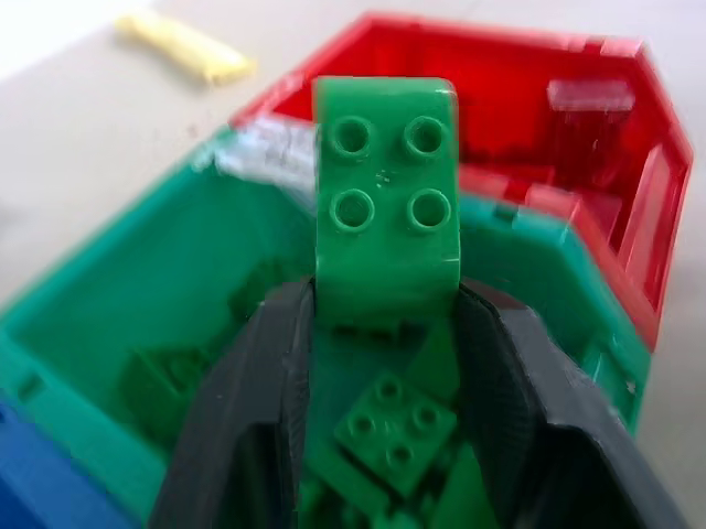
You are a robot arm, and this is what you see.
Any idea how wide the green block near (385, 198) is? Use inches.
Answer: 1.2 in
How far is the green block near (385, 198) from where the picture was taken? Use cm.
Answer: 9.3 cm
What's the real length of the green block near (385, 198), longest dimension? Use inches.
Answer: 2.1 in
